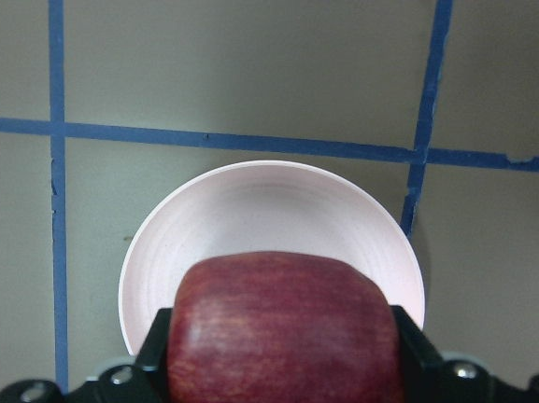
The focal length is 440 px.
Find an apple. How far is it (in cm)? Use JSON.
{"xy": [284, 359], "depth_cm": 11.7}
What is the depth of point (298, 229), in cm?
29.2
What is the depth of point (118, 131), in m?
0.29
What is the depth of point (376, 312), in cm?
13.2
